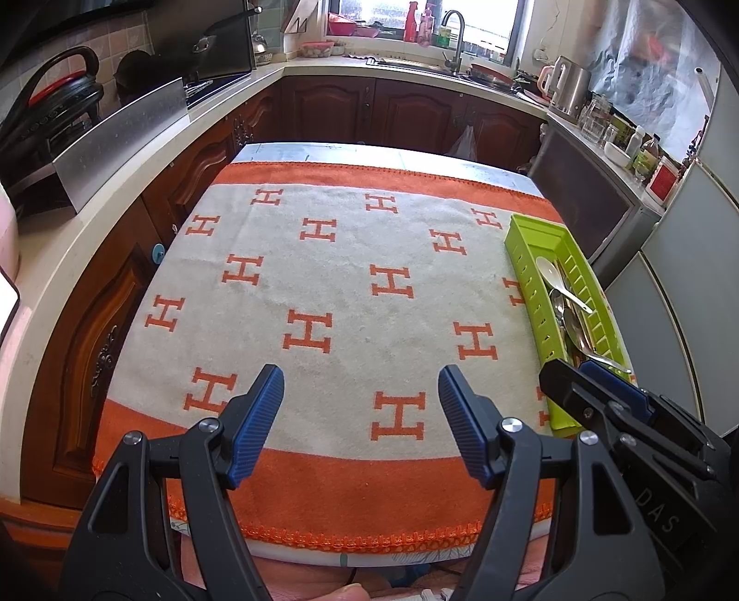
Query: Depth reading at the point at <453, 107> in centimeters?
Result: about 90.2 cm
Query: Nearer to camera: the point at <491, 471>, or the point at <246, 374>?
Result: the point at <491, 471>
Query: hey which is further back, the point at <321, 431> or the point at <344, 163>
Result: the point at <344, 163>
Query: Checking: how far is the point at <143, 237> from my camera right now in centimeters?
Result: about 36.0 cm
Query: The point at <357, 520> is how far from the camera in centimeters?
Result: about 17.1 cm
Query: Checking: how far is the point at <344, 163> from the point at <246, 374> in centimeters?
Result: about 39.9 cm
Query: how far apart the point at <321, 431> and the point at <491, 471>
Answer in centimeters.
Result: about 18.6 cm
